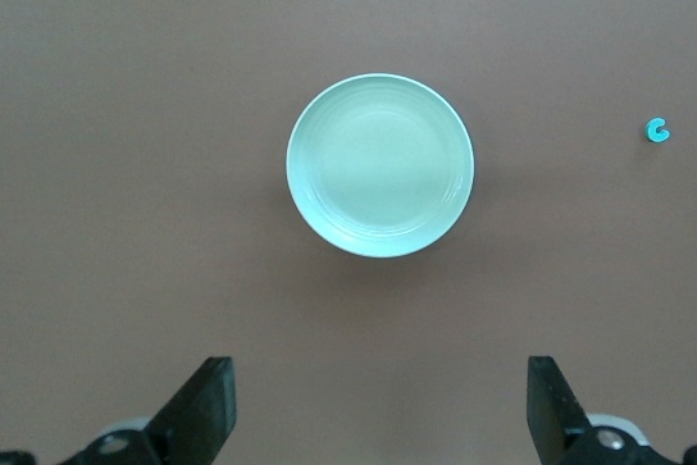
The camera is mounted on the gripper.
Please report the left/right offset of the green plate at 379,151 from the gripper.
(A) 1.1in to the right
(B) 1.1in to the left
(B) 1.1in to the left
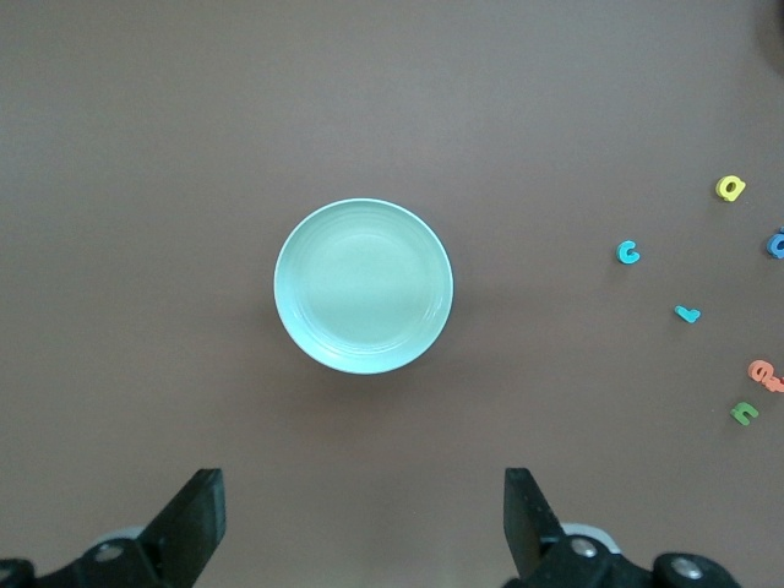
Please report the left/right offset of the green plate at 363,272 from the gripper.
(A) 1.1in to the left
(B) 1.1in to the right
(A) 1.1in to the left
